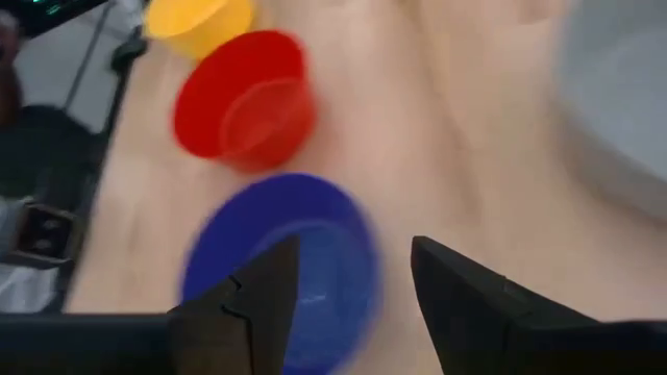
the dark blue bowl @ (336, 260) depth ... 213 mm
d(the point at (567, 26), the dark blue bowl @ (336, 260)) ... 221 mm
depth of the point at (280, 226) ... 232 mm
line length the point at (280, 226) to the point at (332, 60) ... 157 mm
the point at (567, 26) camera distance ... 226 mm
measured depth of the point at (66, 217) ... 299 mm
